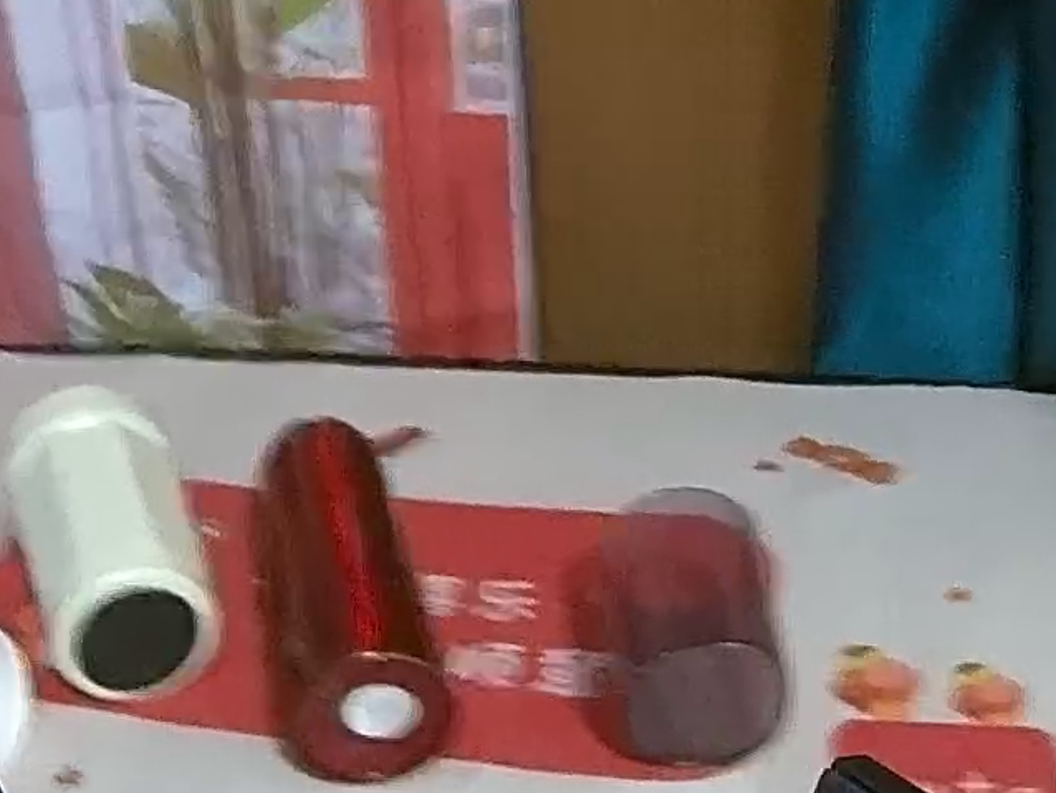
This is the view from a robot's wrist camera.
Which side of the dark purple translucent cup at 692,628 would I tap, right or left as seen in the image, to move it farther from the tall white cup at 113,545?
Left
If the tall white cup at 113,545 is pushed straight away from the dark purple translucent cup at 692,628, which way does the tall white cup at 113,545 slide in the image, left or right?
Left
